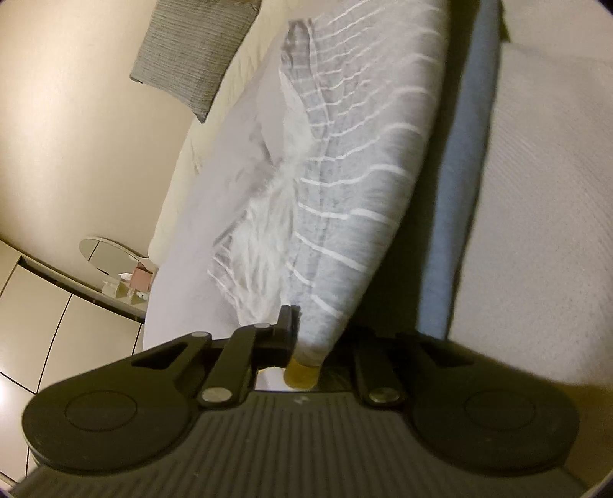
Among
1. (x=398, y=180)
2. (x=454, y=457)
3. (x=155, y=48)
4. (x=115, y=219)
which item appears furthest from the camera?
(x=115, y=219)

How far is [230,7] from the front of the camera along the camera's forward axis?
1.755 ft

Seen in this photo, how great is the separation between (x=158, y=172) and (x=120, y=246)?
0.532 metres

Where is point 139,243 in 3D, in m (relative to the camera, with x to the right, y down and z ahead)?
(-0.824, -0.007, 1.271)

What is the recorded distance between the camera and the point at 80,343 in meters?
1.294

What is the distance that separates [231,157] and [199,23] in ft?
1.490

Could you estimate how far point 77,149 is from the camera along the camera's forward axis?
907 mm

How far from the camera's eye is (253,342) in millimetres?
90

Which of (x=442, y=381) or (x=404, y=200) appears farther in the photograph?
(x=404, y=200)

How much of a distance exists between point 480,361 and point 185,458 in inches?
2.96

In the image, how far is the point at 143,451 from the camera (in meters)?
0.038

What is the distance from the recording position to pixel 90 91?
75.6 cm

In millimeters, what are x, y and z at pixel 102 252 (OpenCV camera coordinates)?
(-1103, 41, 1294)

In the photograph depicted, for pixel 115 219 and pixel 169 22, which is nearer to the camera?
pixel 169 22

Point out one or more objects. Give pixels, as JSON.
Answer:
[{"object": "light sheet", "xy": [214, 184]}, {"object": "blue garment", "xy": [456, 191]}, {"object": "cream knitted blanket", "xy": [544, 199]}]

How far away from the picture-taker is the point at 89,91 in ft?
2.470

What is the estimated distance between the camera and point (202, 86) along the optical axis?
682mm

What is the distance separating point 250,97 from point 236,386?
24.19 inches
